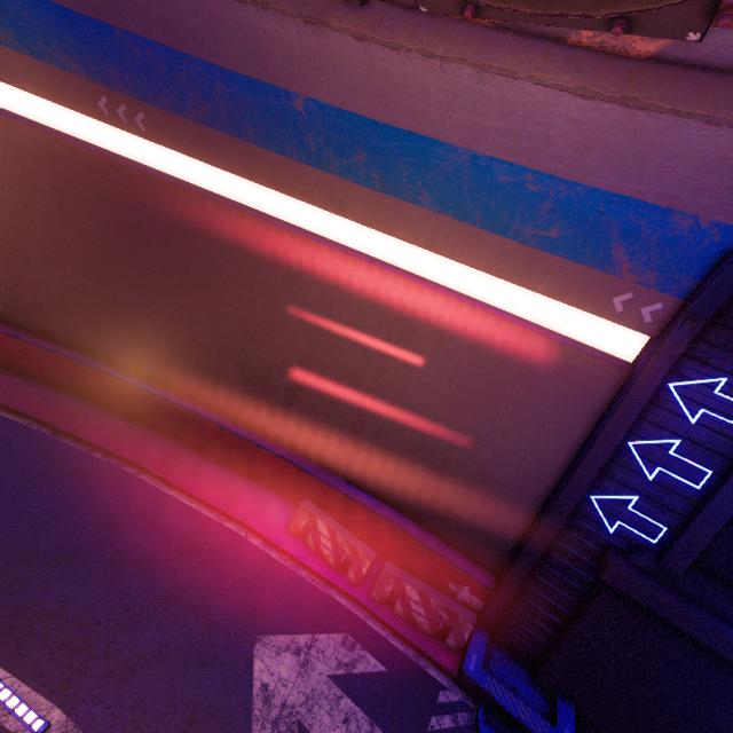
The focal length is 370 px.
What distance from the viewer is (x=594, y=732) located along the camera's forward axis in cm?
827

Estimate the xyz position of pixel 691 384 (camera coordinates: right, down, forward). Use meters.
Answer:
(6.27, 0.34, 7.08)

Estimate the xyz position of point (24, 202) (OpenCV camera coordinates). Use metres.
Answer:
(-10.38, -4.99, 11.13)

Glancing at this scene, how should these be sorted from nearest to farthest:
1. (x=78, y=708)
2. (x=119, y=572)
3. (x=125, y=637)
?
(x=78, y=708)
(x=125, y=637)
(x=119, y=572)

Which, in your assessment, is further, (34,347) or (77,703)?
(34,347)

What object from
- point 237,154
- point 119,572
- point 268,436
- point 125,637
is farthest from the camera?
point 268,436

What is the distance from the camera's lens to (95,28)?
8.32m

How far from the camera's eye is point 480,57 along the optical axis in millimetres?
5402

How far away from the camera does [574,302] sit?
7.92 m

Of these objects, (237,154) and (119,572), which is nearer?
(119,572)

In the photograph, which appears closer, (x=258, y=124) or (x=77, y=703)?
(x=77, y=703)

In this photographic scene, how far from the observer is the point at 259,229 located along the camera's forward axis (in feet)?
33.9

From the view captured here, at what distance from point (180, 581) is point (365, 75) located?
10.9 metres

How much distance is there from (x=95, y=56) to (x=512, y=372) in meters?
12.8

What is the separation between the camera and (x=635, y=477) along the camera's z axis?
25.2 ft

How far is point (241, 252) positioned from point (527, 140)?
7.82 meters

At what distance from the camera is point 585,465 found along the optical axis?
788 centimetres

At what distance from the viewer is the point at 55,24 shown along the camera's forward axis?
28.2 feet

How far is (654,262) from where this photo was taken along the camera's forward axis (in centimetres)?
680

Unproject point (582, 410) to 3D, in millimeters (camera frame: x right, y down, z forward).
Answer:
(4984, 1018, 8461)

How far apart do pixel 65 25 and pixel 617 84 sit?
11.8 m

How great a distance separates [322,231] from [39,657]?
10.6m

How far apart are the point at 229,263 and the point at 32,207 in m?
6.39
